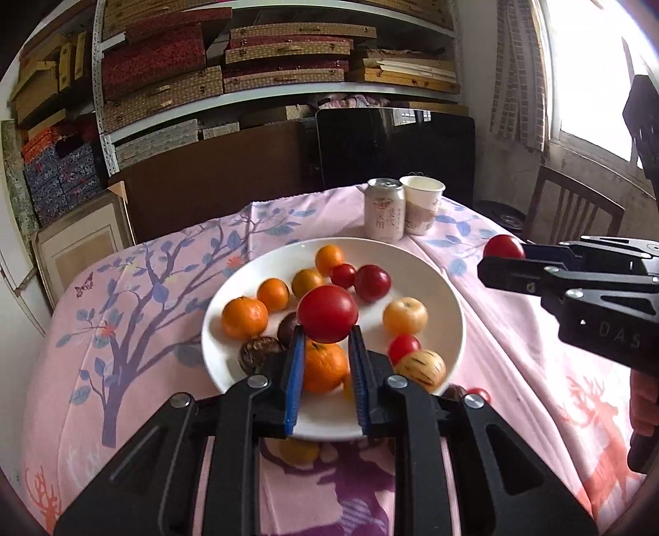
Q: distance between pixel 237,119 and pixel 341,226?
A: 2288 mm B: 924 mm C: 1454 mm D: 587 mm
B
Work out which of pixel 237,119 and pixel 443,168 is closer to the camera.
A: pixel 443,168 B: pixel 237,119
B
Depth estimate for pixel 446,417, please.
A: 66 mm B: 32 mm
A
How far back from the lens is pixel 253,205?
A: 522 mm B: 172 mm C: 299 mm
A
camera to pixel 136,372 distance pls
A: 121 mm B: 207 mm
B
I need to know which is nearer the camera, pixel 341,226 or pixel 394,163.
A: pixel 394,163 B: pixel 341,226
B
